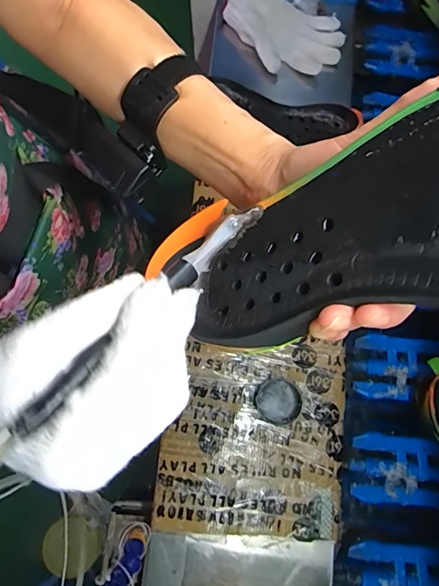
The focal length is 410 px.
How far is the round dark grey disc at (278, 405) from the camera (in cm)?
55.8
